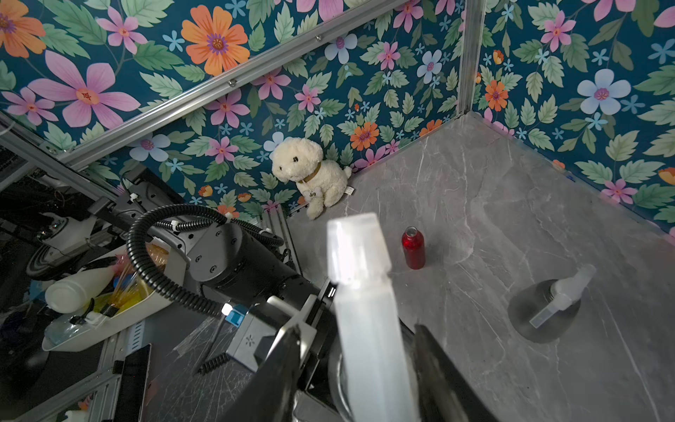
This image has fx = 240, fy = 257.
camera range to the spot at pixel (x=576, y=360) (meters):
0.404
distance from camera to the spot at pixel (x=456, y=314) (meters):
0.489
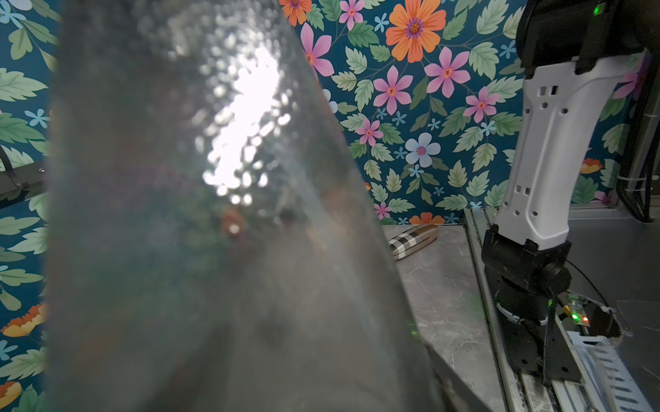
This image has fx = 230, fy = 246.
camera range to the spot at pixel (x=567, y=55) (meters):
0.221
distance from camera to the spot at pixel (x=393, y=176) (meters):
0.655
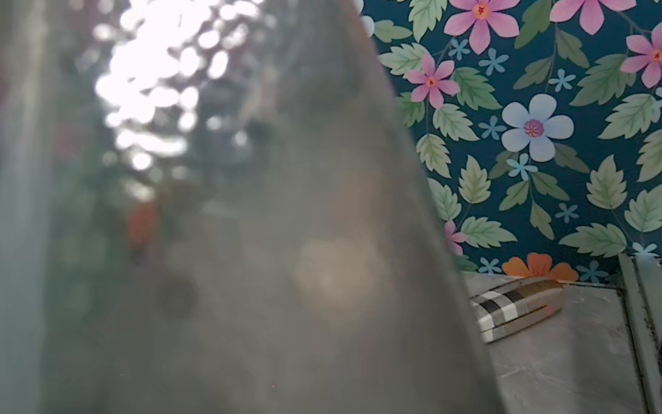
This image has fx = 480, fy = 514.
camera range to the spot at pixel (x=560, y=292) (meters):
0.620
distance from camera to the spot at pixel (x=588, y=376) (meters):
0.549
